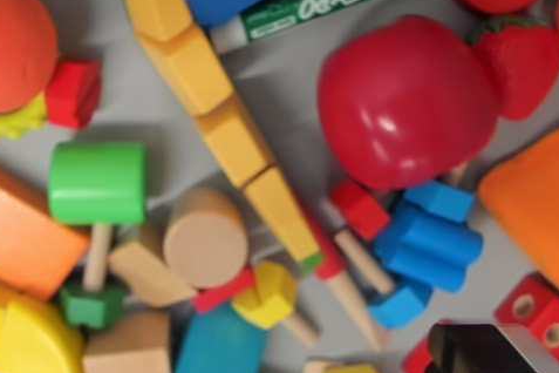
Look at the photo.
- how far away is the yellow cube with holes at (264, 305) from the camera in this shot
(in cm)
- about 32.0 cm
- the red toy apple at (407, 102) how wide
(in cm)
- about 7.3 cm
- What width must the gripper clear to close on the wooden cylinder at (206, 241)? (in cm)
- about 4.2 cm
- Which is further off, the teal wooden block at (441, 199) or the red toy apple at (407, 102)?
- the teal wooden block
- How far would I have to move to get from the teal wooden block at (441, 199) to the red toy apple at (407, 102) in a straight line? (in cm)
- about 7.8 cm
